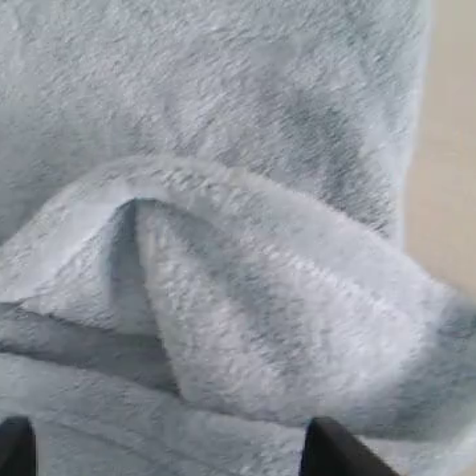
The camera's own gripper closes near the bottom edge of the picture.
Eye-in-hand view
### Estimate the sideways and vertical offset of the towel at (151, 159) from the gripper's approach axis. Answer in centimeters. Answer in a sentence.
The alignment correction needed for the towel at (151, 159) in the gripper's own frame is 0.5 centimeters left and 3.8 centimeters up.

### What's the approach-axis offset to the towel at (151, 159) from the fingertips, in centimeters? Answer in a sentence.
Counting only the direction the gripper points, the towel at (151, 159) is ahead of the jaw tips by 10.9 centimeters.

